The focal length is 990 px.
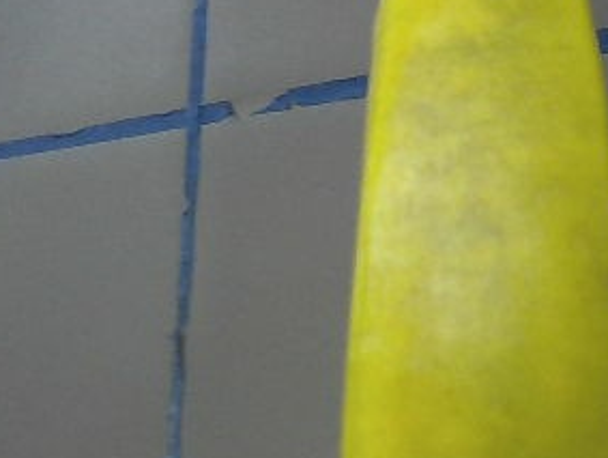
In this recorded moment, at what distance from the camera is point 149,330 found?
0.494 meters

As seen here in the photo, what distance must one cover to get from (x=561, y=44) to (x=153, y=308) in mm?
381

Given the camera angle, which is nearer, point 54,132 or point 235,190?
point 235,190

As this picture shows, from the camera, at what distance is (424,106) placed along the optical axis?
13.2 centimetres

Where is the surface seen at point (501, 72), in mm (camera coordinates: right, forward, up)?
(26, 130, 21)

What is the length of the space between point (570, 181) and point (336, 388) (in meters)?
0.302

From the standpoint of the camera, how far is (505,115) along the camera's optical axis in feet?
0.415

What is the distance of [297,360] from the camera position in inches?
17.02

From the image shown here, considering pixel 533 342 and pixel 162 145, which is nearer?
pixel 533 342

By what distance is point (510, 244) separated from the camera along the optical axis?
11.9 cm

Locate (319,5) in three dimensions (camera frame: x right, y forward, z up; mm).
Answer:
(7, 455, 103)

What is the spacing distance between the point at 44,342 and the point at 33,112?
13.3cm

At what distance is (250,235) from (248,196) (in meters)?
0.019

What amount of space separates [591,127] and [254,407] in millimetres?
333

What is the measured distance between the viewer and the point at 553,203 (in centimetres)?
12.1

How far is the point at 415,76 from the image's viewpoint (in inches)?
5.33

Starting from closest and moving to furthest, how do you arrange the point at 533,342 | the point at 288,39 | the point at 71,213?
the point at 533,342, the point at 288,39, the point at 71,213

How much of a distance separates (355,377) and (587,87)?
5.0 centimetres

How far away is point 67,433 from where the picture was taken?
0.520 meters

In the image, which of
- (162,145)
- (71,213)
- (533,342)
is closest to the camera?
(533,342)

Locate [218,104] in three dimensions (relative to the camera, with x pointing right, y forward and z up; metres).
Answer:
(-0.041, 0.487, 0.061)

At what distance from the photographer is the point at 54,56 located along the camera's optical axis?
22.67 inches
